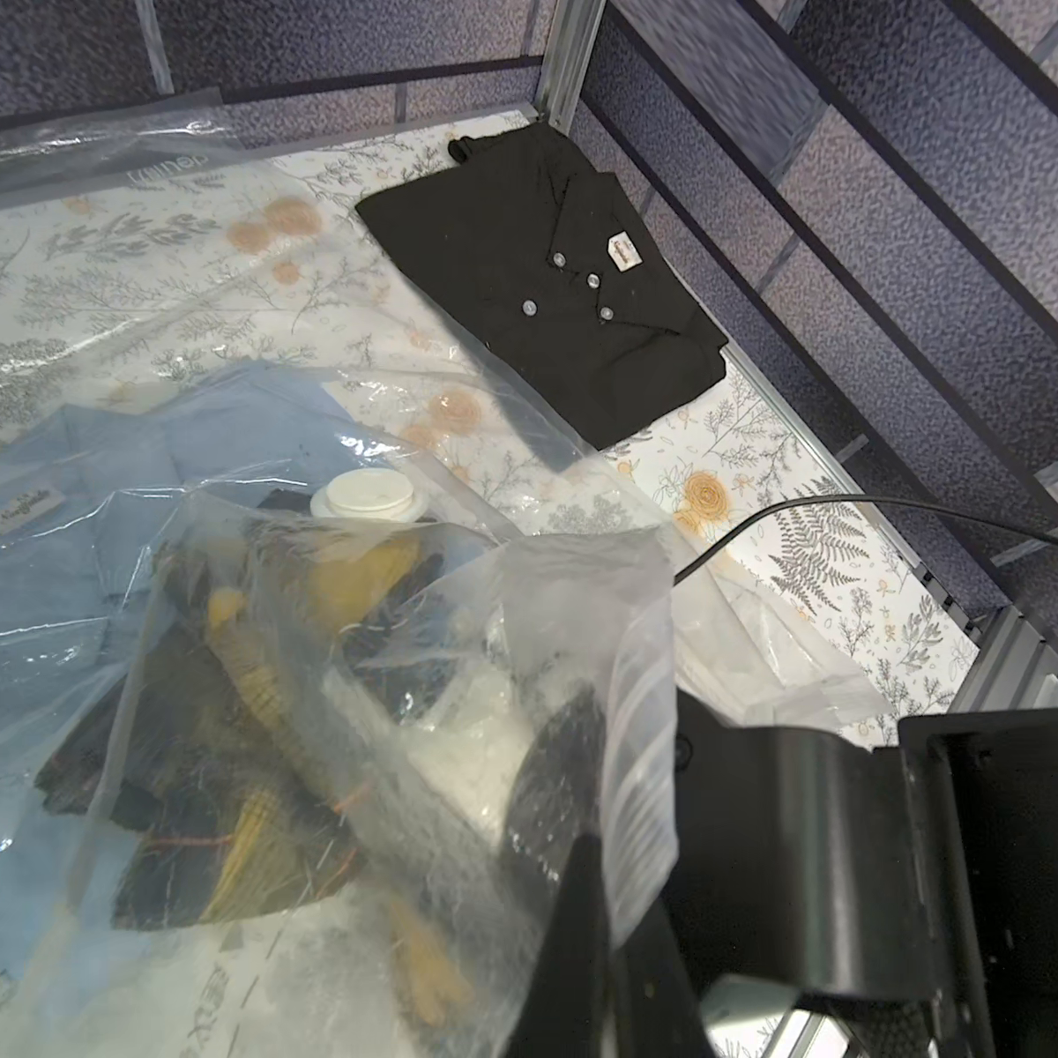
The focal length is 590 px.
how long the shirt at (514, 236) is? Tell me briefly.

It's about 12.3 inches long.

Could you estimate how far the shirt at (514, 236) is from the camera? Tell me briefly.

Looks like 21.0 inches.

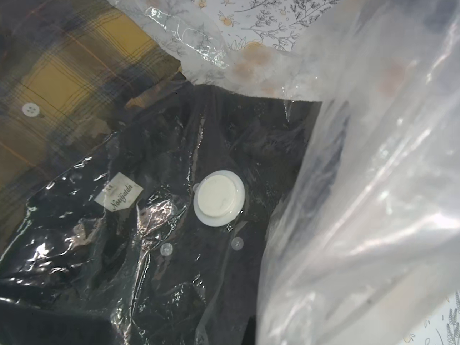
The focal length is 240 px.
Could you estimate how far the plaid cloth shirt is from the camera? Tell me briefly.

Looks like 8.6 inches.

